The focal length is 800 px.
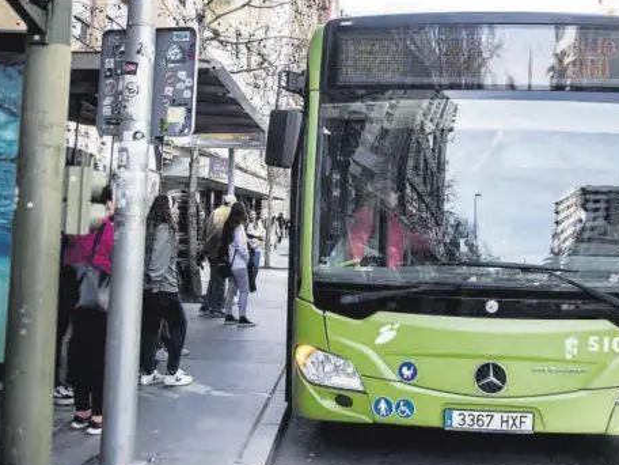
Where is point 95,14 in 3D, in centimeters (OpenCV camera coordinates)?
(-386, -395, 1476)

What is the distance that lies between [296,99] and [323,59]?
18.4 meters

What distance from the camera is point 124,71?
15.7 ft

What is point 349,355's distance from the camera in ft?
16.6

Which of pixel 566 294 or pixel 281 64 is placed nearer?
pixel 566 294

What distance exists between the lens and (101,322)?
5.68m

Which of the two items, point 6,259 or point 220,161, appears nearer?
point 6,259

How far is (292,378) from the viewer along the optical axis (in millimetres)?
5761

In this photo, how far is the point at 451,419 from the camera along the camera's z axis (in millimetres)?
4982

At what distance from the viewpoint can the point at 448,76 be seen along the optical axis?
17.2 ft

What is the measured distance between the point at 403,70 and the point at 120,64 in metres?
1.82

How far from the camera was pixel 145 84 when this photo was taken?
476 cm

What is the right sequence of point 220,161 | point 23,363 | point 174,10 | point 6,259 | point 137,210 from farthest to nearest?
1. point 220,161
2. point 174,10
3. point 6,259
4. point 137,210
5. point 23,363

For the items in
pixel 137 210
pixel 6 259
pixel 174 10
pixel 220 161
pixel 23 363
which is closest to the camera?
pixel 23 363

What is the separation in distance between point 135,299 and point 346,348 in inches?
52.9

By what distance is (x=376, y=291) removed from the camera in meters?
5.06

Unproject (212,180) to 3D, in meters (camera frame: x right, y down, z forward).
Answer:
(-2.98, -1.61, 24.89)

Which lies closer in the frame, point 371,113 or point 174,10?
point 371,113

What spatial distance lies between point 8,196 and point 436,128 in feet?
11.2

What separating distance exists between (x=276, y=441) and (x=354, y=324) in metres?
1.34

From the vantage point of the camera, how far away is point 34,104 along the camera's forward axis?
3644 millimetres

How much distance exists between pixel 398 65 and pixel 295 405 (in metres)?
2.37

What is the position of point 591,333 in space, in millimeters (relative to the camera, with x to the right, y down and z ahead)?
(1747, 628, 4875)
